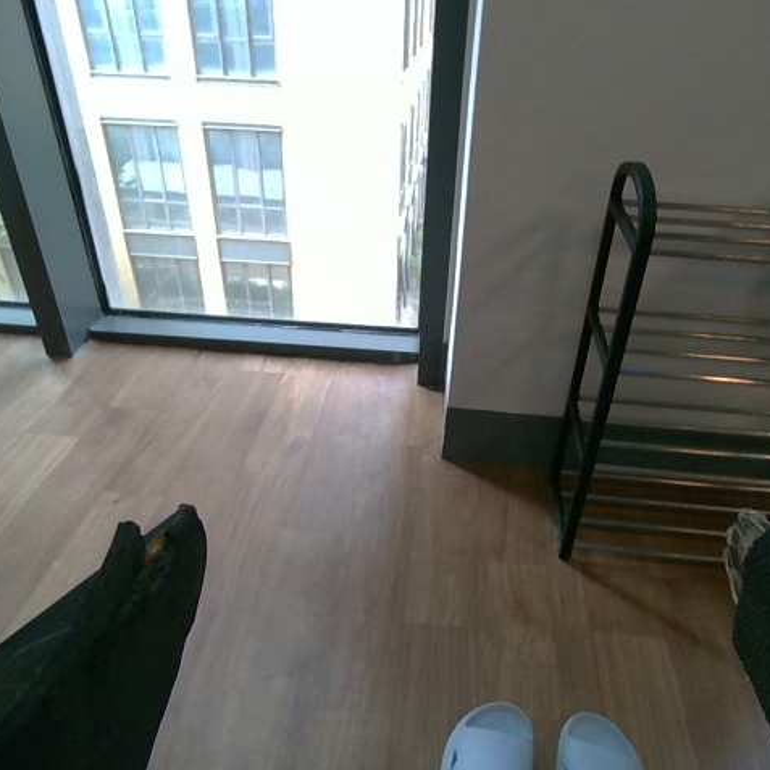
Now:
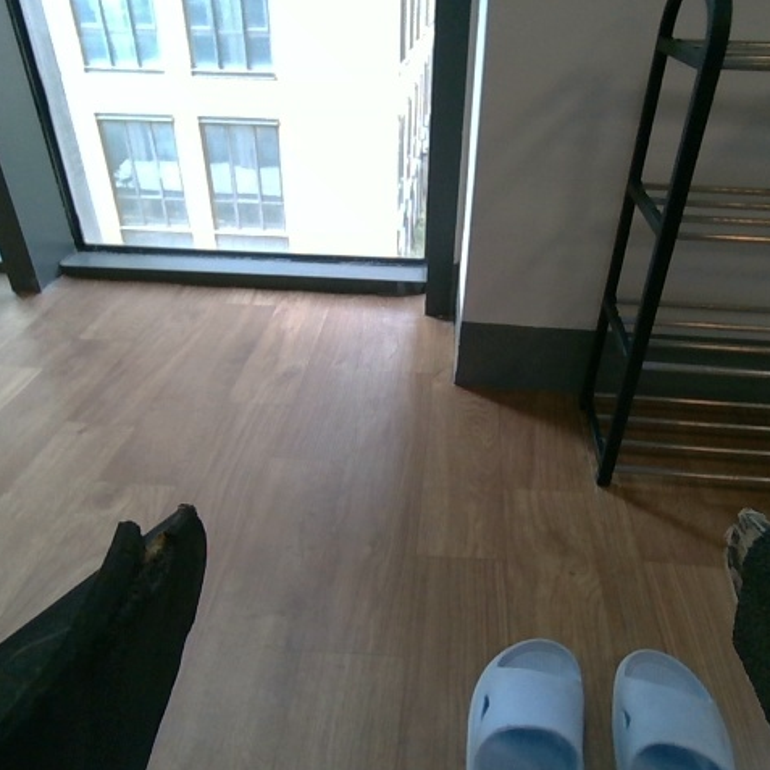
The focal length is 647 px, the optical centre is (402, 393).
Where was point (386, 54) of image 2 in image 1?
[389, 62]
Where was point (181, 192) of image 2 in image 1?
[184, 195]
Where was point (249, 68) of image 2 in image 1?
[253, 75]
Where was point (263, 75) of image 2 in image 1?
[268, 82]
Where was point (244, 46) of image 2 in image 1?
[249, 53]
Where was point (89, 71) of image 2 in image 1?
[95, 76]
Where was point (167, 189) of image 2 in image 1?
[169, 191]
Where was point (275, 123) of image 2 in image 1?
[278, 130]
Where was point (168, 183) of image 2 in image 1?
[171, 184]
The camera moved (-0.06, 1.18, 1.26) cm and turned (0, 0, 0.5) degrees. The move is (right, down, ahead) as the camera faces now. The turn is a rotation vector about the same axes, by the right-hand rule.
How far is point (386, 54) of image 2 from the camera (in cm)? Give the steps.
Match in image 1: (389, 62)
Lens distortion: small
With the camera's turn undone = (389, 62) rotated by (0, 0, -0.5) degrees = (386, 62)
Shift in y = 62 - 54 = 8 px, too small to triangulate
Depth: about 128.9 cm
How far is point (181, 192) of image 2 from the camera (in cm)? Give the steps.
Match in image 1: (184, 195)
Lens distortion: small
With the camera's turn undone = (184, 195) rotated by (0, 0, -0.5) degrees = (182, 197)
Shift in y = 197 - 192 = 5 px, too small to triangulate
Depth: about 151.6 cm
